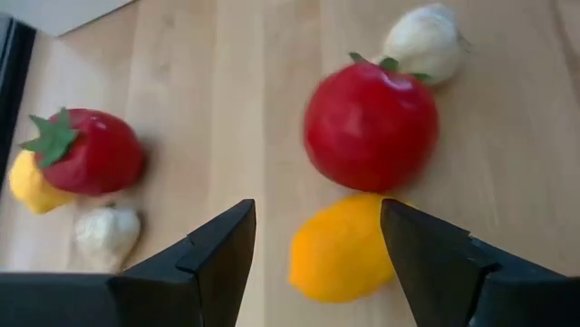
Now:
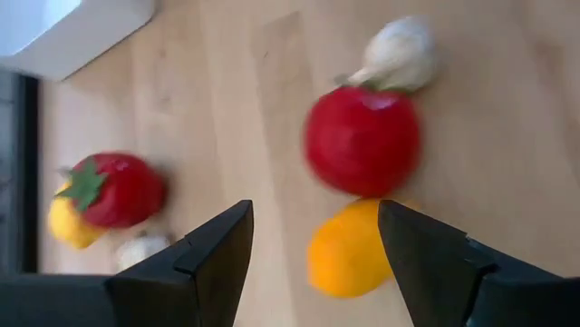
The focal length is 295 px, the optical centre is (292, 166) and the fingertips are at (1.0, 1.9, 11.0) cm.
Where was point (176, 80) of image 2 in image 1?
[179, 50]
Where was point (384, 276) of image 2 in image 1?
[375, 279]
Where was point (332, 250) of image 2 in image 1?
[320, 246]
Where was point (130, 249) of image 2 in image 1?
[94, 218]
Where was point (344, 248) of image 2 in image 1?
[335, 245]
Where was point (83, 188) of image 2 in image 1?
[52, 142]
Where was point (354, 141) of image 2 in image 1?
[364, 122]
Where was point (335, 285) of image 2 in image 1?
[320, 286]
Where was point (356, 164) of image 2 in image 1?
[363, 150]
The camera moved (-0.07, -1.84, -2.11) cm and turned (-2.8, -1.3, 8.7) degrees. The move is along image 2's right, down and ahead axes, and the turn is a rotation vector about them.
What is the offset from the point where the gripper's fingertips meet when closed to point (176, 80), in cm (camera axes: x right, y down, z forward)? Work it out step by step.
Same point in image 1: (179, 50)
Lens distortion: small
With the camera's turn undone = (179, 50) rotated by (2.8, 1.3, -8.7) degrees = (167, 53)
Disparity in y = 53 - 80 = -27 px
Pixels from centre = 53 - 166 = -113 px
Depth = (focal length * move down - pixels from centre * move ahead) / disparity = (295 * (-1.84) - (-113) * (-2.11)) / (-27) = (-542.8 - 238.43) / (-27) = -781.23 / (-27) = 28.9 cm
Right of the camera: about -11.5 cm
Down from the camera: about -8.5 cm
From the fingertips = (right, down, depth) - fingertips = (-11.5, -8.5, 28.9) - (1.0, 1.9, 11.0) = (-12.5, -10.4, 17.9) cm
Is that point where the fingertips would close? no
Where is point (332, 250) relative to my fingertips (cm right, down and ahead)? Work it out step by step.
Same point in image 1: (320, 246)
Lens distortion: small
With the camera's turn undone = (320, 246) rotated by (2.8, 1.3, -8.7) degrees = (337, 225)
Disparity in y = 225 - 250 = -25 px
Pixels from centre = 225 - 166 = 59 px
Depth = (focal length * move down - pixels from centre * move ahead) / disparity = (295 * (-1.84) - 59 * (-2.11)) / (-25) = (-542.8 - (-124.49)) / (-25) = -418.31 / (-25) = 16.7 cm
Right of the camera = (x - centre x) * depth / focal length = (332 - 292) * 16.7 / 295 = 2.3 cm
Down from the camera = (y - centre y) * depth / focal length = (250 - 166) * 16.7 / 295 = 4.8 cm
From the fingertips = (right, down, depth) - fingertips = (2.3, 4.8, 16.7) - (1.0, 1.9, 11.0) = (1.3, 2.9, 5.7) cm
Is that point where the fingertips would close? no
